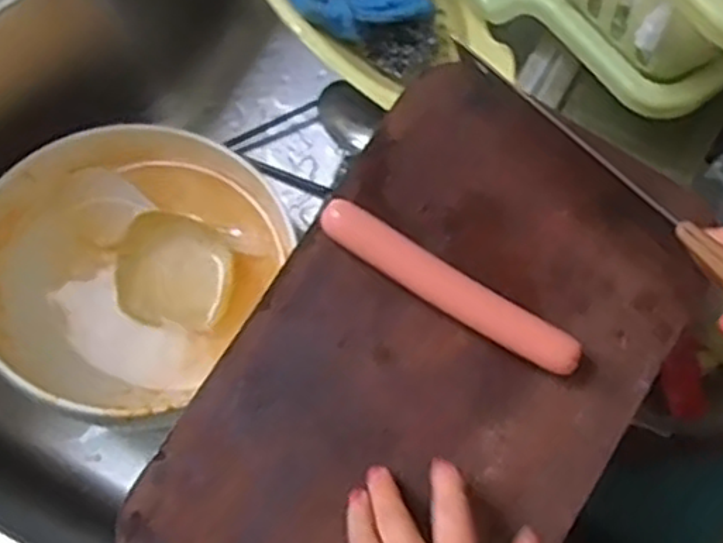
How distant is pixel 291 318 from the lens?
1.593 feet

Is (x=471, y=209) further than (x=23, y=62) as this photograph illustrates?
No

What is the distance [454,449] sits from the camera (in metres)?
0.461

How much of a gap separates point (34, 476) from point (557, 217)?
0.437 m

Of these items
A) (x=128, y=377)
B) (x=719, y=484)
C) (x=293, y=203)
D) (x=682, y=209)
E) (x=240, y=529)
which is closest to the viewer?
(x=240, y=529)

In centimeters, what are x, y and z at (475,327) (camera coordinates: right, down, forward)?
(6.4, 3.2, 46.8)

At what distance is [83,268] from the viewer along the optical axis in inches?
26.65

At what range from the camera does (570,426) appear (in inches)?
18.09

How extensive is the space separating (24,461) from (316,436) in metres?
0.306

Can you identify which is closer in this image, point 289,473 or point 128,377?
point 289,473

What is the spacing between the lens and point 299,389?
0.469m

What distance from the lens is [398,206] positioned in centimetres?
50.4

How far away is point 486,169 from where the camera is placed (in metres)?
0.511

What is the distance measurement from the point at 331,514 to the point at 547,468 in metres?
0.122

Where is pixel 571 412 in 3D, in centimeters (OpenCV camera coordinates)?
(11.8, 7.9, 46.2)

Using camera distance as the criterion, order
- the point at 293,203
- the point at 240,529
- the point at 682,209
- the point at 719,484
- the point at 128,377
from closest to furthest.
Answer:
the point at 240,529
the point at 682,209
the point at 128,377
the point at 293,203
the point at 719,484

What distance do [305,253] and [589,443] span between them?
0.197 metres

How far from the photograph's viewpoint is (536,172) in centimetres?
50.9

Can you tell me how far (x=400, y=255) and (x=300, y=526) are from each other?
0.160 metres

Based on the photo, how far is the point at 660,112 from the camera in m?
0.495

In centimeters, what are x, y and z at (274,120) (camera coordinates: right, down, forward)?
(-7.7, -13.3, 77.4)

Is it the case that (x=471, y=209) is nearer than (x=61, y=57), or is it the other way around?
(x=471, y=209)

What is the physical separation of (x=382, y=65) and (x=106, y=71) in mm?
259
